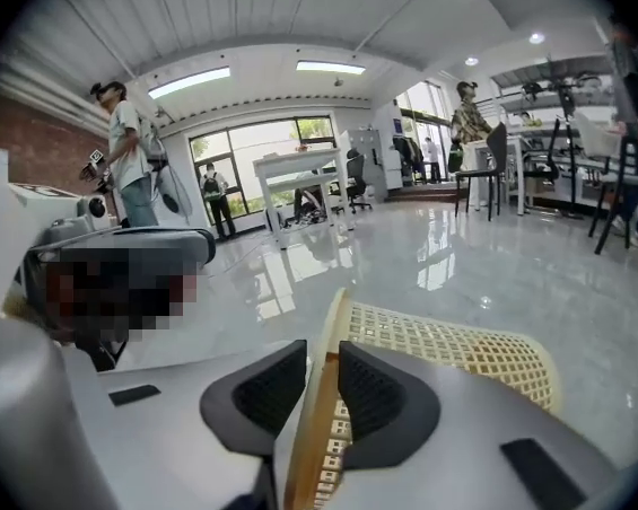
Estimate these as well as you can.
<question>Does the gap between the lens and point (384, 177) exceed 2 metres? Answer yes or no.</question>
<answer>Yes.</answer>
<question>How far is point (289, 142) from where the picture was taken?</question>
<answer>Approx. 3.84 metres.</answer>
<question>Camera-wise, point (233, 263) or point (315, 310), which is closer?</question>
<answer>Point (315, 310).</answer>
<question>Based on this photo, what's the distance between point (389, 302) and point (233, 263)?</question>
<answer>Approx. 1.40 metres.</answer>
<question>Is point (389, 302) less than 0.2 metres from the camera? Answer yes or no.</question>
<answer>No.</answer>
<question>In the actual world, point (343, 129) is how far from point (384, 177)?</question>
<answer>Approx. 1.69 metres.</answer>
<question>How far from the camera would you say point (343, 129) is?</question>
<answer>Approx. 3.92 metres.</answer>
